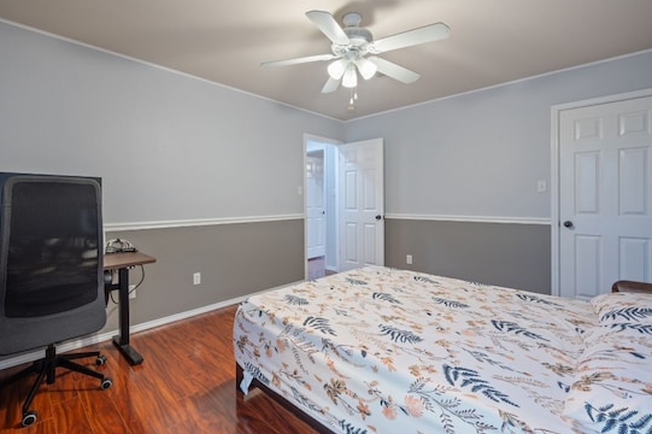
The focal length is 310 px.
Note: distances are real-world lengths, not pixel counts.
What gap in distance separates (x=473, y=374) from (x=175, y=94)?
3078mm

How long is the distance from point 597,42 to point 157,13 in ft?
10.7

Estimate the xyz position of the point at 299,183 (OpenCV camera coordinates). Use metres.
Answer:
(-0.36, -0.44, 4.06)

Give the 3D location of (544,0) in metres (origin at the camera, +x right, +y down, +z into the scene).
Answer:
(1.31, -1.32, 1.91)

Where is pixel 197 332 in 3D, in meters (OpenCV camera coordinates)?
(-1.13, 0.99, 2.72)

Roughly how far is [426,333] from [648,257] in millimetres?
2639

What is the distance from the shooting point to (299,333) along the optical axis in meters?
1.46

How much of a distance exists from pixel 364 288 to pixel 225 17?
2.01m

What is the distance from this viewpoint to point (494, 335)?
1.42 meters

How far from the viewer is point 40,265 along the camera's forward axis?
1513 millimetres

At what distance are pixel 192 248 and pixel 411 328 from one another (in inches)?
90.6

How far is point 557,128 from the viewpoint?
3.11m

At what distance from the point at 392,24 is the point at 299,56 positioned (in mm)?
807

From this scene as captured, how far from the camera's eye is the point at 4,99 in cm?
199

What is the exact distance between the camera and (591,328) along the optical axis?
1473 mm

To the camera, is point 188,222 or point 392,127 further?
point 392,127

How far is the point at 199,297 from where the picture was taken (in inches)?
122

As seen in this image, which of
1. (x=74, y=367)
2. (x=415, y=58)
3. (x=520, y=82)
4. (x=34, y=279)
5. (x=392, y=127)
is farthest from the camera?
(x=392, y=127)

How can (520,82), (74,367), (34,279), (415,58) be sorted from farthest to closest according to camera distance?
1. (520,82)
2. (415,58)
3. (74,367)
4. (34,279)

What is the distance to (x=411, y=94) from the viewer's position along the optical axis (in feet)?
11.9

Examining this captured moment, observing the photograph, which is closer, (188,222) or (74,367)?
(74,367)

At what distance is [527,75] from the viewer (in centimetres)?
313

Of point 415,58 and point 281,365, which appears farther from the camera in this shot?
point 415,58
